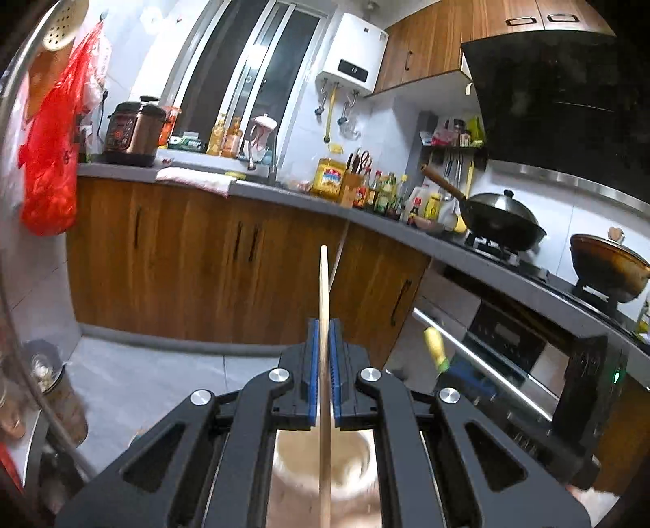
1. Which has the larger depth value, the spot at pixel 323,123 or the spot at pixel 532,332?
spot at pixel 323,123
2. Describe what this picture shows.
A robot gripper holds a thin wooden stick upright in a kitchen with wooden cabinets, a dark countertop, a stove and various cooking items.
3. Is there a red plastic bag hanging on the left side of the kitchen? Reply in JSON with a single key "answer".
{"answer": "yes"}
4. Is the spot at pixel 397,169 or the spot at pixel 458,198 the nearer one?
spot at pixel 458,198
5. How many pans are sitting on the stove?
Two pans
6. Quick one: the oven at 528,349 or the pressure cooker at 134,134, which is farther out from the camera?
pressure cooker
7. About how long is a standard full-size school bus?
A full-size school bus is usually about 11 to 12 meters long.
